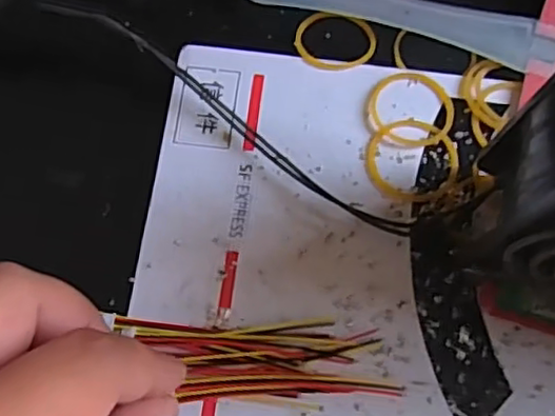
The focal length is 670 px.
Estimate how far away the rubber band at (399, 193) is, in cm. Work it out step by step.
Endpoints: (363, 161), (457, 161)
True span ≈ 3.3 cm
Span in pixels = 457 − 363 = 94 px
Distance = focal length × true span ÷ span in pixels = 670 × 3.3 ÷ 94 = 23.5 cm
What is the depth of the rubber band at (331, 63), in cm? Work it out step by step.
Endpoints: (292, 42), (377, 42)
True span ≈ 3.2 cm
Span in pixels = 377 − 292 = 85 px
Distance = focal length × true span ÷ span in pixels = 670 × 3.2 ÷ 85 = 25.2 cm
